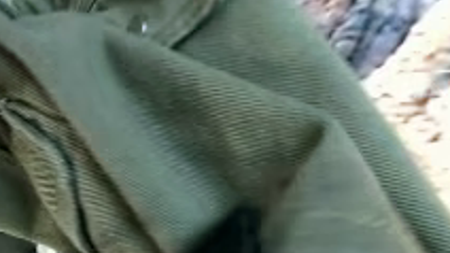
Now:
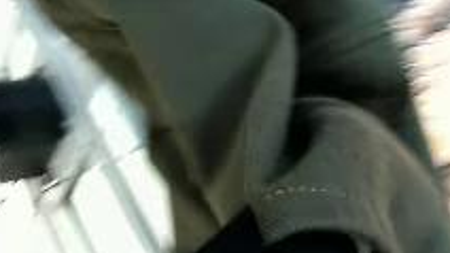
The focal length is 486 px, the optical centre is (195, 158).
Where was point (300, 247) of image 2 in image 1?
on the gripper
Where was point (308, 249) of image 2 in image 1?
on the gripper
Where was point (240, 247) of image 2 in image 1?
on the gripper
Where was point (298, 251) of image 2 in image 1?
on the gripper
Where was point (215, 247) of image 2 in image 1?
on the gripper
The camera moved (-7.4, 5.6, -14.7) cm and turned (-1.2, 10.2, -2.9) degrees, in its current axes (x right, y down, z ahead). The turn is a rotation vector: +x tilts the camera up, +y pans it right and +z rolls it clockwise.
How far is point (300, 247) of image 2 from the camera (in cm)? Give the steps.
Same point in image 1: it moves with the camera, so can't triangulate
Depth ≈ 12.4 cm
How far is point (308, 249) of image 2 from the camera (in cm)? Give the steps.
Same point in image 1: it moves with the camera, so can't triangulate
Depth ≈ 12.2 cm
